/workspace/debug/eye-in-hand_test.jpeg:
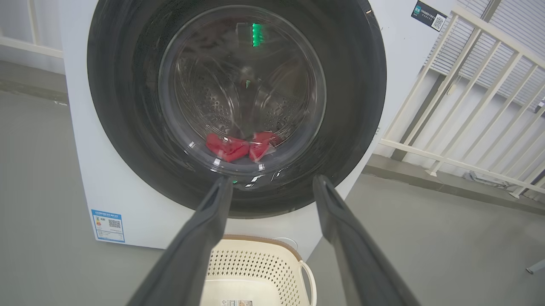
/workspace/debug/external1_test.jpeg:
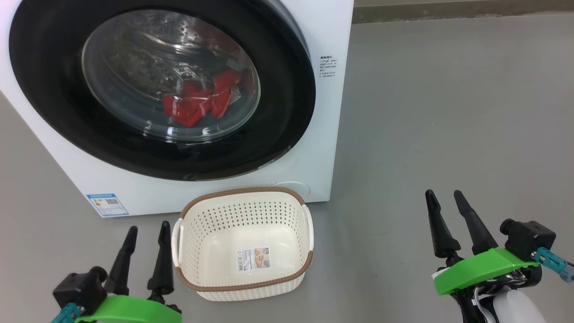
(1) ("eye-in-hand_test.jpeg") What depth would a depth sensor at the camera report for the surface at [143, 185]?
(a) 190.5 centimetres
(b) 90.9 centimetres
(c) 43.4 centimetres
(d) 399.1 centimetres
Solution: (c)
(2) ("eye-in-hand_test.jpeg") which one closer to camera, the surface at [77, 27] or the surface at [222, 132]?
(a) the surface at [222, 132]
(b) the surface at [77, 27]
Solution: (b)
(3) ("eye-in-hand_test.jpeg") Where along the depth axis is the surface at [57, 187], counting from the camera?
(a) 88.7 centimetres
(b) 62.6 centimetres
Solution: (b)
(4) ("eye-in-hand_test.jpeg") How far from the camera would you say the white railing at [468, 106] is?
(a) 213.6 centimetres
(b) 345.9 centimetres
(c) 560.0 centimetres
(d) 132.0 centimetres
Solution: (d)
